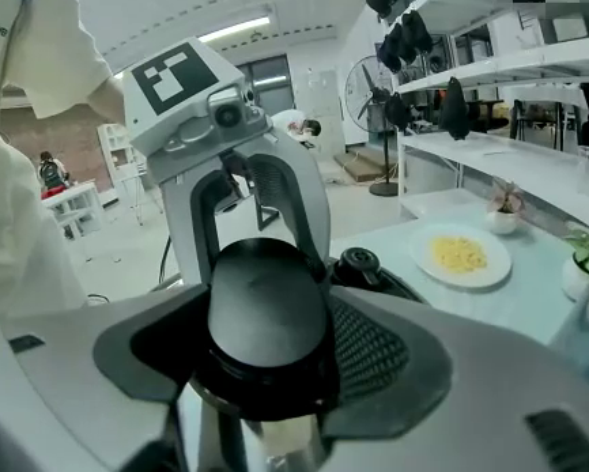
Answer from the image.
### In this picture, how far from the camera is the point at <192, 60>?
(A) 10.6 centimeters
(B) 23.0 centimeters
(A) 10.6 centimeters

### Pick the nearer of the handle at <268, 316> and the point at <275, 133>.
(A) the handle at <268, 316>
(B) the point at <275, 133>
(A) the handle at <268, 316>

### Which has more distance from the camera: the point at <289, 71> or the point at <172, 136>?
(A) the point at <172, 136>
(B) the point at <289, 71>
(B) the point at <289, 71>

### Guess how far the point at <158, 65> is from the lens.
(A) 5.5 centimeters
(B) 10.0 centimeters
(B) 10.0 centimeters

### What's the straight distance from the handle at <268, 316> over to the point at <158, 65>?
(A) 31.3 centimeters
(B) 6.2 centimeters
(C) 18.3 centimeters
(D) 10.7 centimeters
(C) 18.3 centimeters

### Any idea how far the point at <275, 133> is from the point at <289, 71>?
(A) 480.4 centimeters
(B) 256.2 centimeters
(A) 480.4 centimeters

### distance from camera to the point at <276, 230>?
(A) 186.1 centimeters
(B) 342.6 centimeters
(A) 186.1 centimeters

